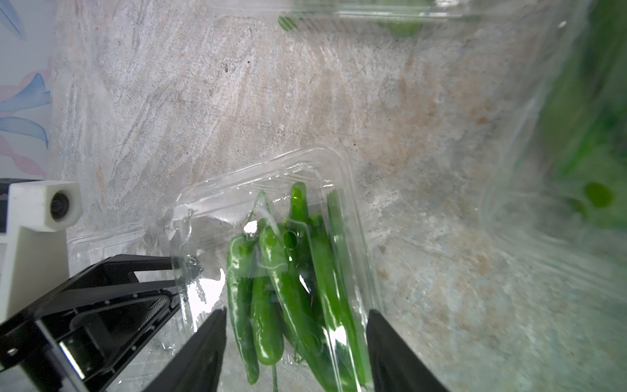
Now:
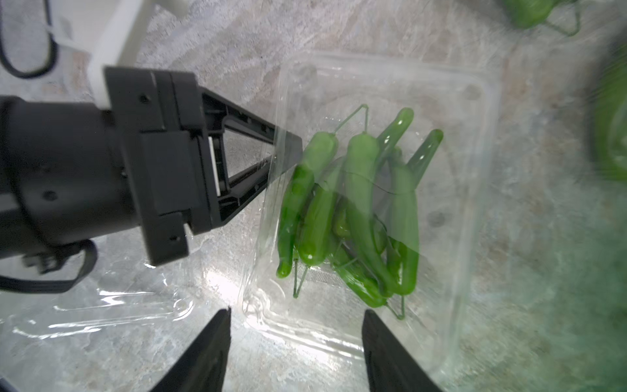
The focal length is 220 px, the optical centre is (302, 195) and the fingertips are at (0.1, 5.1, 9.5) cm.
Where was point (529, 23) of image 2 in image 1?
[408, 30]
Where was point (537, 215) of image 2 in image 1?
[483, 275]
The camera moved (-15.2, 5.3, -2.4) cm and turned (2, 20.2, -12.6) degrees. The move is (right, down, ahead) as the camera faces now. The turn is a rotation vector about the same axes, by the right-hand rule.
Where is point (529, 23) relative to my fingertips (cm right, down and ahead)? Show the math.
Match in image 1: (408, 30)
Lens distortion: small
Without the rotation = (408, 30) rotated by (-2, -20.2, 12.6) degrees = (350, 75)
Disparity in x = 350 − 529 = -179 px
Pixels from centre = 350 − 302 = 48 px
Depth = (focal length × move right − pixels from centre × move ahead) ÷ disparity = (220 × (-15.2) − 48 × (-2.4)) ÷ (-179) = (-3344 − (-115.2)) ÷ (-179) = -3228.8 ÷ (-179) = 18.0 cm
Right of the camera ≈ 18.6 cm
Down from the camera ≈ -13.2 cm
Offset = (right, down, depth) − fingertips = (18.6, -13.2, 18.0) − (0.1, 5.1, 9.5) = (18.5, -18.3, 8.5) cm
Is that point where the fingertips would close? no
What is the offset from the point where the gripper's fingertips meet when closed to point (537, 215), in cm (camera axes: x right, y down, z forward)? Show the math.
Match in image 1: (483, 275)
Lens distortion: small
Without the rotation = (483, 275) rotated by (-2, -20.2, 12.6) degrees = (363, 293)
Disparity in x = 363 − 537 = -174 px
Pixels from centre = 363 − 302 = 61 px
Depth = (focal length × move right − pixels from centre × move ahead) ÷ disparity = (220 × (-15.2) − 61 × (-2.4)) ÷ (-174) = (-3344 − (-146.4)) ÷ (-174) = -3197.6 ÷ (-174) = 18.4 cm
Right of the camera ≈ 19.7 cm
Down from the camera ≈ 1.5 cm
Offset = (right, down, depth) − fingertips = (19.7, 1.5, 18.4) − (0.1, 5.1, 9.5) = (19.6, -3.6, 8.9) cm
Is that point where the fingertips would close? no
